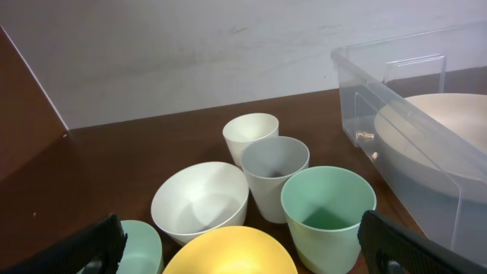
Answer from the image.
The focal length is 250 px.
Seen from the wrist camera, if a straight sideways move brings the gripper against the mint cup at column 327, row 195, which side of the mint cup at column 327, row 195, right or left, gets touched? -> left
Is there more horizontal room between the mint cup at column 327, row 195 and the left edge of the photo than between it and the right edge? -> yes
